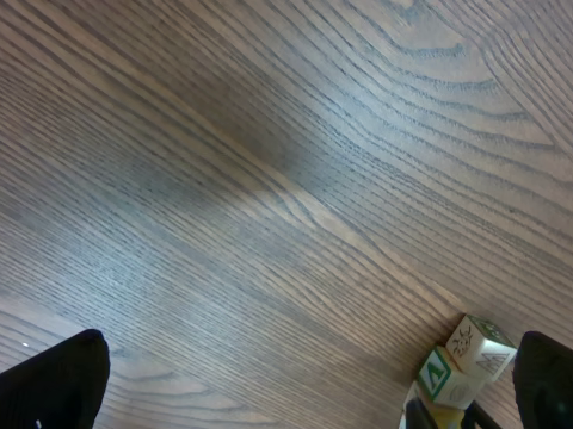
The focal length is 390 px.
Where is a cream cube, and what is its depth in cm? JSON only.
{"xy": [449, 387], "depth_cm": 27.3}
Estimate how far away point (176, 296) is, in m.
0.25
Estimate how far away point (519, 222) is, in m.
0.27
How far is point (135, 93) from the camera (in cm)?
20.7
